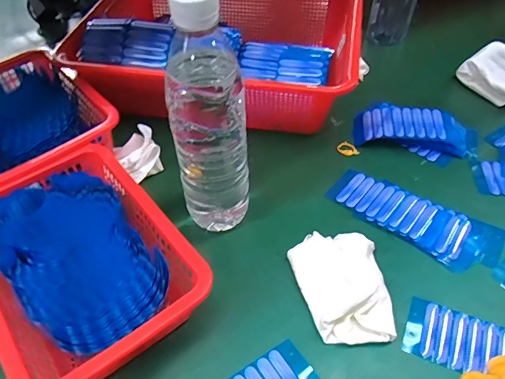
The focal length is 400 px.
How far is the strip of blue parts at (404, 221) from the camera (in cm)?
41.4
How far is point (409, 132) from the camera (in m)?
0.472
